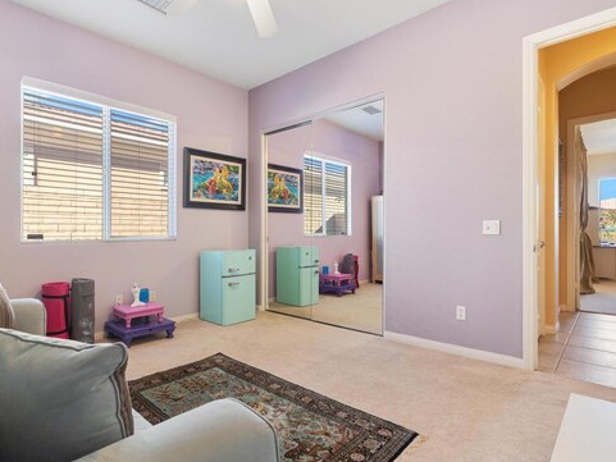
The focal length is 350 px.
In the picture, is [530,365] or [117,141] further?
[117,141]

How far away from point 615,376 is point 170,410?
2.94m

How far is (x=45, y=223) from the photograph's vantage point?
2953mm

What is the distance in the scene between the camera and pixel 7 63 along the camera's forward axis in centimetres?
272

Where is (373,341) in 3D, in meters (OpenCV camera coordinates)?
(0.59, 1.02, 3.29)

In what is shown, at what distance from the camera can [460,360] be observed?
2831mm

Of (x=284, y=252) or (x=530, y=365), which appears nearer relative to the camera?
(x=530, y=365)

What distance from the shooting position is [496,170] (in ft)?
9.23

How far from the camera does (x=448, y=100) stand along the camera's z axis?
9.96ft

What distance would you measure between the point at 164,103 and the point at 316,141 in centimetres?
177

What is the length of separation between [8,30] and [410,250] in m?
3.83

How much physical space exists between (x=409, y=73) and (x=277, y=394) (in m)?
2.87

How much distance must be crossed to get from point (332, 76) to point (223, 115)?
144 centimetres

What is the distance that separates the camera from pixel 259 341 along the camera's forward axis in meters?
3.24

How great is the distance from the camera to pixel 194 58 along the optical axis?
148 inches

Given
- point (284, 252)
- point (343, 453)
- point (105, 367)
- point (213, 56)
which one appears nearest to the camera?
point (105, 367)

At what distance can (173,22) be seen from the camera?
3.10 metres

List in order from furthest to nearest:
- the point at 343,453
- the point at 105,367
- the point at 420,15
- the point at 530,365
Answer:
1. the point at 420,15
2. the point at 530,365
3. the point at 343,453
4. the point at 105,367

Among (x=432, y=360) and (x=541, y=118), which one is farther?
(x=541, y=118)

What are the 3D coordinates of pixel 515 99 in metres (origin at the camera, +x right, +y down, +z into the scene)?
(1.51, -0.97, 2.73)

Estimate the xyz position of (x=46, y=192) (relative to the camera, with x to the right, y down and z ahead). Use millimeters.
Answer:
(-2301, -336, 2962)

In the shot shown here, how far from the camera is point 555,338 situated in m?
3.44

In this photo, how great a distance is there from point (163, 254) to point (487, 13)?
11.9 ft
